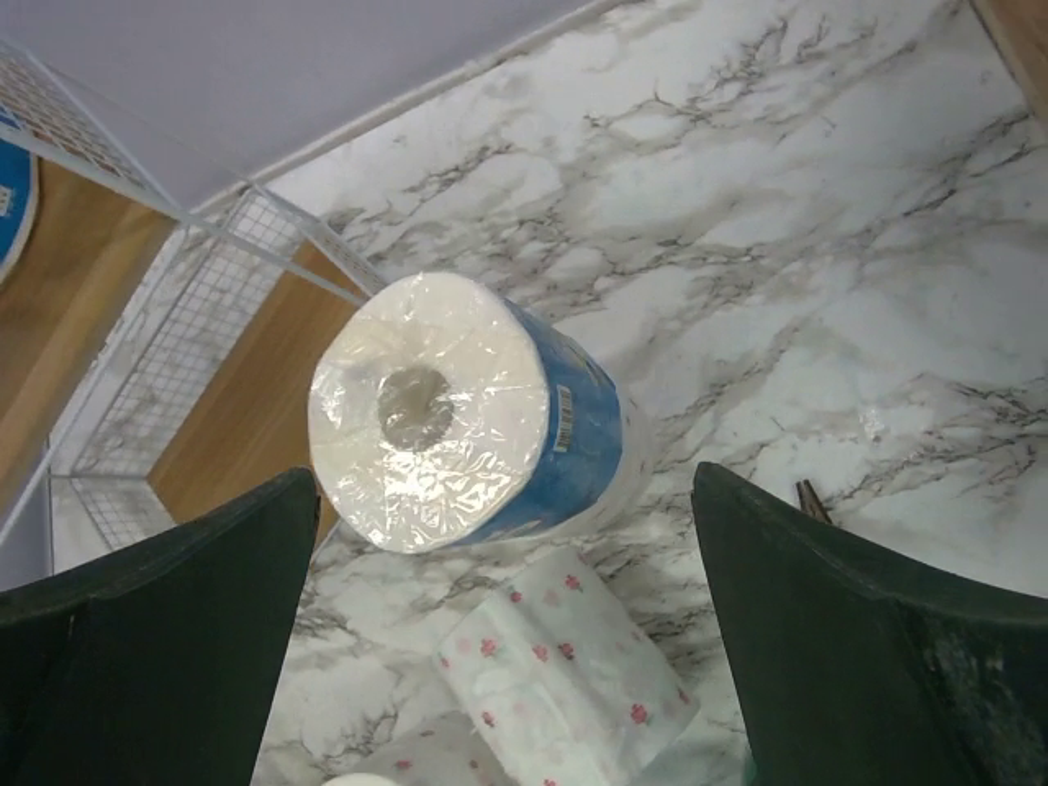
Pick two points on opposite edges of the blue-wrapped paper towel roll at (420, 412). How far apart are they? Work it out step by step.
Actual span ~ 13.9 cm
Endpoints: (309, 428), (614, 386)
Span in the image = sqrt((614 - 309)**2 + (428 - 386)**2) = 308 px
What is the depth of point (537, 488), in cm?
24.6
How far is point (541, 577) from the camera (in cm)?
35.9
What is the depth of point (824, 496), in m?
0.387
